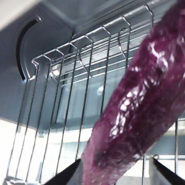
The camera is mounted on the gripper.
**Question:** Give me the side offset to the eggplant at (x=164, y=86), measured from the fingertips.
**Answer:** right 0.9 inches

